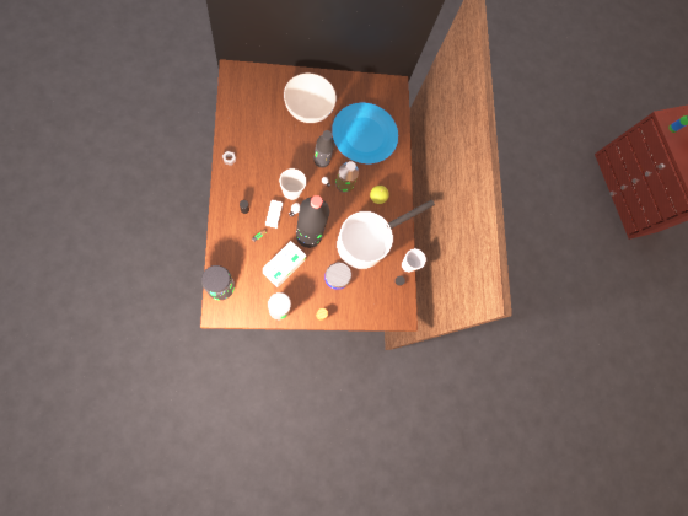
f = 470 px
I'd like to know the distance between the plate @ (365, 133) and the bottle @ (311, 221).
53 cm.
Not the pixel distance, the real one: how far is the spot at (383, 245) from the cup @ (293, 183)?
37 cm.
The cup @ (293, 183) — depth?
161 cm.
